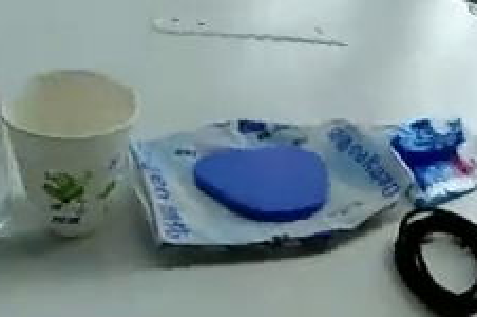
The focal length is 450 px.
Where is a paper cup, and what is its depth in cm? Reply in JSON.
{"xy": [70, 148], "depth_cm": 20.9}
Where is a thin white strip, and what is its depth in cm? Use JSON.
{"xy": [250, 32], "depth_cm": 56.9}
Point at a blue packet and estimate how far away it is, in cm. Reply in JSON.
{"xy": [433, 155], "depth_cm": 39.1}
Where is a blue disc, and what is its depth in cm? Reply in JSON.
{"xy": [260, 184], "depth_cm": 31.4}
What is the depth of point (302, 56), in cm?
55.2
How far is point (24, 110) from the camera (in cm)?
22.6
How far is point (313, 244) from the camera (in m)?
0.296
